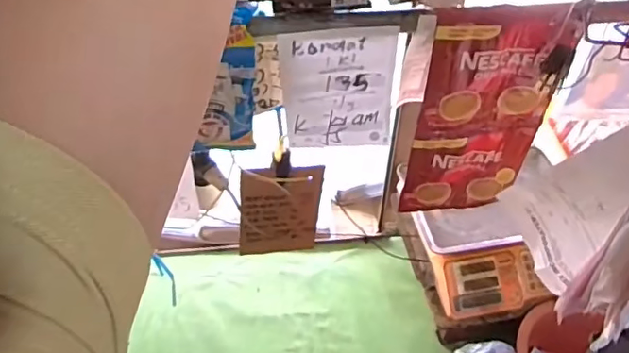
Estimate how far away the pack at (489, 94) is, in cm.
56.2
